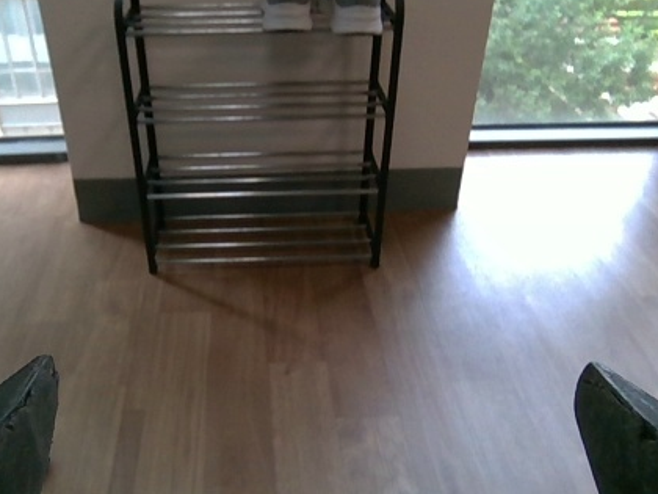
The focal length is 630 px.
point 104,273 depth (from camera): 1.20 metres
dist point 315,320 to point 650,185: 1.05 metres
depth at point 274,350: 1.05 metres
